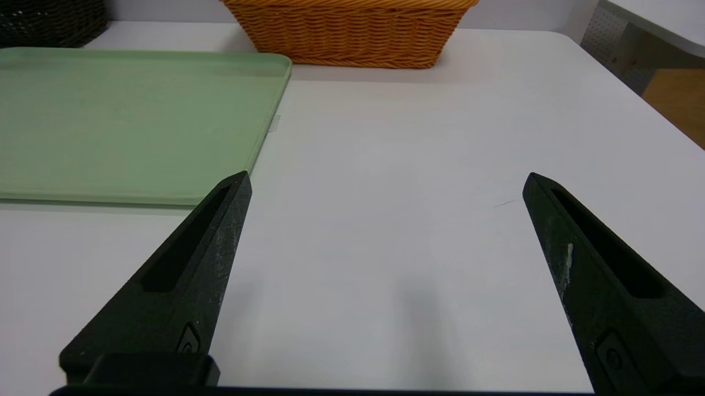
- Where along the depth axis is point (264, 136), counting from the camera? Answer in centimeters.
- roughly 32.1 centimeters
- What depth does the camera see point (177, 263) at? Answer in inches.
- roughly 3.2 inches
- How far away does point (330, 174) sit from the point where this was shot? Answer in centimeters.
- roughly 28.9 centimeters
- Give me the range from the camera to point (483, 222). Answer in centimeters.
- roughly 25.2 centimeters
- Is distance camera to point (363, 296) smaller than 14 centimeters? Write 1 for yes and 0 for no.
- 0
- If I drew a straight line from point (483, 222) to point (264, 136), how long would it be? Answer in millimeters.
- roughly 199 millimeters
